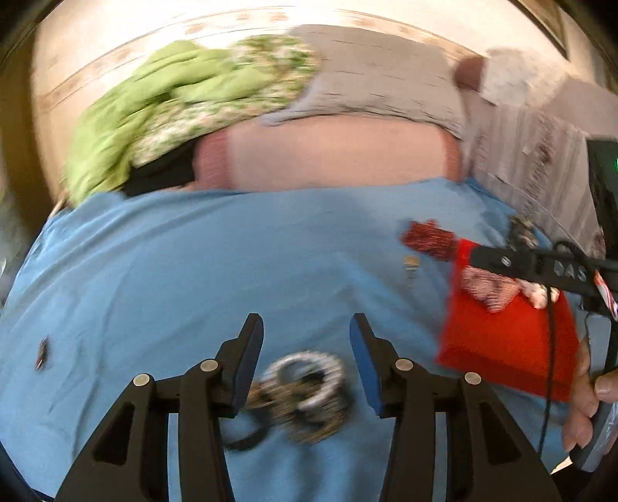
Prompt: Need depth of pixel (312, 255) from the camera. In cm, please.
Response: around 35.7 cm

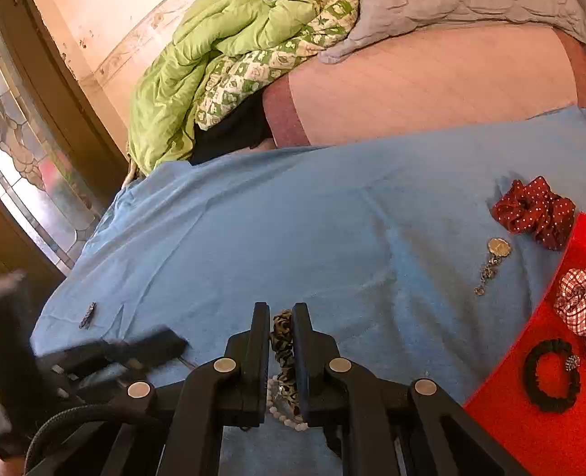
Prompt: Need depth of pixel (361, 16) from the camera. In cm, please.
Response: around 39.2 cm

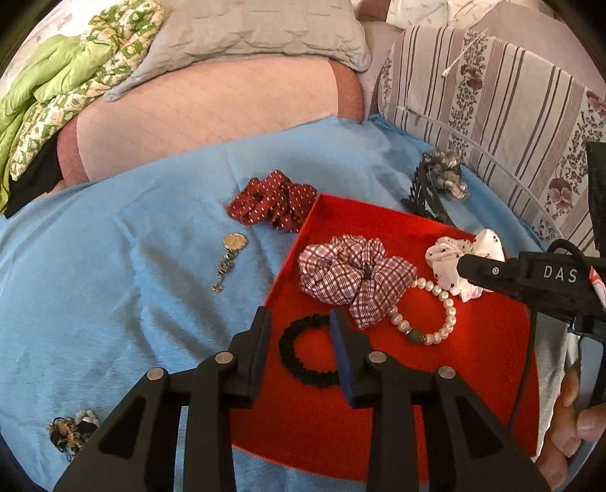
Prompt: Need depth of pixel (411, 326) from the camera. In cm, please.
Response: around 17.1 cm

